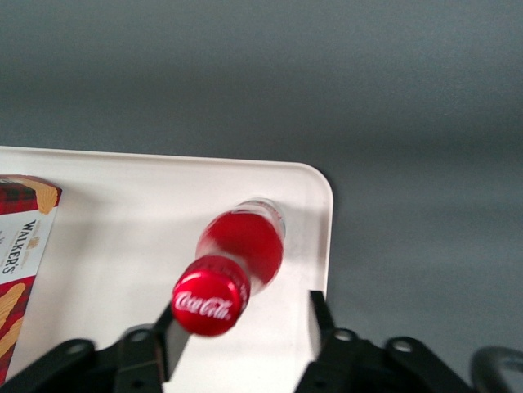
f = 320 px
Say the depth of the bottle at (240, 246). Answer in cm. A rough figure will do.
I'd say 15 cm.
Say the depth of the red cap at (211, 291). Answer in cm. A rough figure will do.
I'd say 11 cm.
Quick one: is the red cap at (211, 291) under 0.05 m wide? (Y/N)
Y
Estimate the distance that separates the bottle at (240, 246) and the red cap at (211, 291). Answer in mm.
Roughly 42 mm in a straight line.
